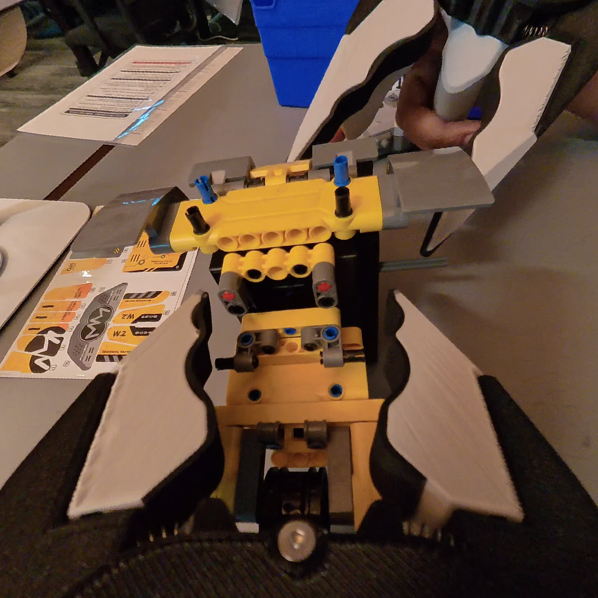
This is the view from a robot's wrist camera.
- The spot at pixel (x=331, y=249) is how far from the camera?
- Looks like 11.9 centimeters.
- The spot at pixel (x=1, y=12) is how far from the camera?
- The depth is 25.7 centimeters.
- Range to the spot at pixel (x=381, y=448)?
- 6.9 centimeters from the camera.
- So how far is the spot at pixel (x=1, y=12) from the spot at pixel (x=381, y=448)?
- approx 37.3 centimeters
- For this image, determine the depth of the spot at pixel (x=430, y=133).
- Around 21.8 centimeters.
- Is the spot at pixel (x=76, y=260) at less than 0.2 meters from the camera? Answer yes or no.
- no
